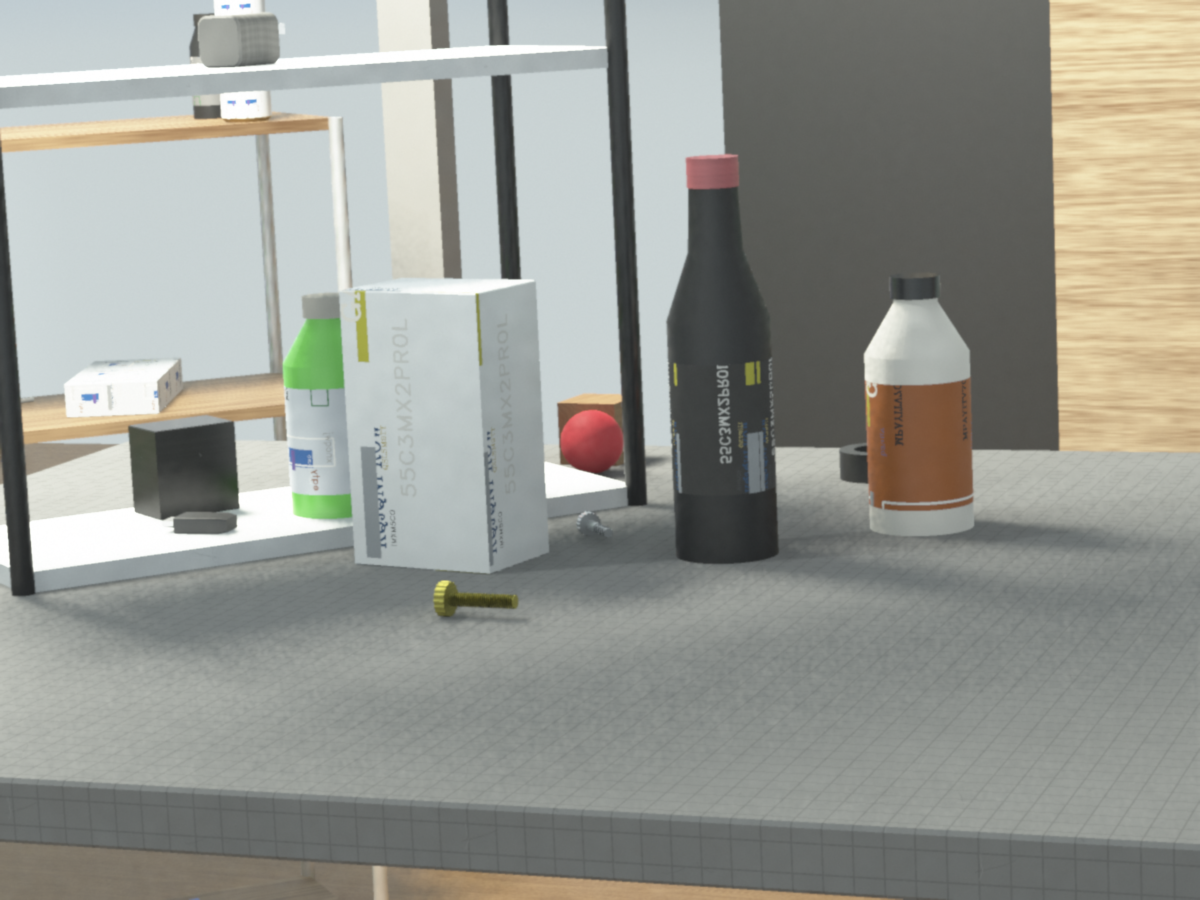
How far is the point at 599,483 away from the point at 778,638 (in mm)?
425

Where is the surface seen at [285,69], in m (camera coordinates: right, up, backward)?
(-0.185, 0.224, -1.826)

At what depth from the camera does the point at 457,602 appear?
5.460 ft

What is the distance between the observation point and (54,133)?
10.605ft

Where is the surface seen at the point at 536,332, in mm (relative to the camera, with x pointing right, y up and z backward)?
(-37, 69, -1809)

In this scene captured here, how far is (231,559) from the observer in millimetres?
1845

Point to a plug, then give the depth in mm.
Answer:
(239, 40), 1868 mm

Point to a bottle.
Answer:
[918, 416]

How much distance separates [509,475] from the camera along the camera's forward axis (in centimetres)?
179.1

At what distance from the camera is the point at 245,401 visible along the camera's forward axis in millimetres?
3350

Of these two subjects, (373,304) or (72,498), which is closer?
(373,304)

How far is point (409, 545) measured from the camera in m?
1.803

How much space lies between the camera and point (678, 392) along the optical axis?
1.774 metres

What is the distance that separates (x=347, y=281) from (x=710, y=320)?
1.601m

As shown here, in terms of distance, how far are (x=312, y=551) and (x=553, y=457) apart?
0.342 metres

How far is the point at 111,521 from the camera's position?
1.935m

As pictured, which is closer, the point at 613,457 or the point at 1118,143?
the point at 613,457

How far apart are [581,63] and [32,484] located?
1.724 feet
